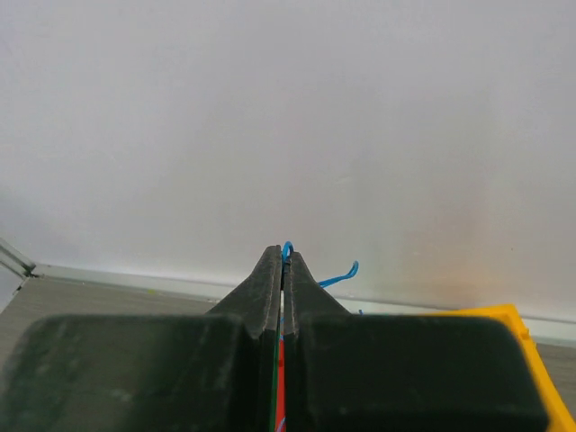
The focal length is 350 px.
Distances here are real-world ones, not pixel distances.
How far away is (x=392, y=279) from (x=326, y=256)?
8.8cm

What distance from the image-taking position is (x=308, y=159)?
0.32 metres

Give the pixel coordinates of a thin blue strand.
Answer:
(346, 276)

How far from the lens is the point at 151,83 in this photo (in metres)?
0.30

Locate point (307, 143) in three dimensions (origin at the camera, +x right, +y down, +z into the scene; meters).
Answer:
(0.016, -0.063, 0.309)

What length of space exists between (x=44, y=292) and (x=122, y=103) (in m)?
0.48

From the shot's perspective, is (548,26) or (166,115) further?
(166,115)

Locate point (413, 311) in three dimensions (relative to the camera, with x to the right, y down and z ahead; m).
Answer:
(0.165, 0.128, 0.466)

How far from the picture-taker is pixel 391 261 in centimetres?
40.9

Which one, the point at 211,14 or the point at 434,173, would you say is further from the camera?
the point at 434,173

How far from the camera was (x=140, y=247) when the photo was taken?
537 millimetres

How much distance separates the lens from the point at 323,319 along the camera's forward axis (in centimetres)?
3.5

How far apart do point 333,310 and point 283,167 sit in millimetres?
264

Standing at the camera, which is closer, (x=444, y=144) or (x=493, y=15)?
(x=493, y=15)

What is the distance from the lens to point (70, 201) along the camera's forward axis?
0.48 meters

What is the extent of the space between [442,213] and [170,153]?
27.6cm

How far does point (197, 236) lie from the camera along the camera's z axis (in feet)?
1.54

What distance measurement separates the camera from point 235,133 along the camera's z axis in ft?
1.05
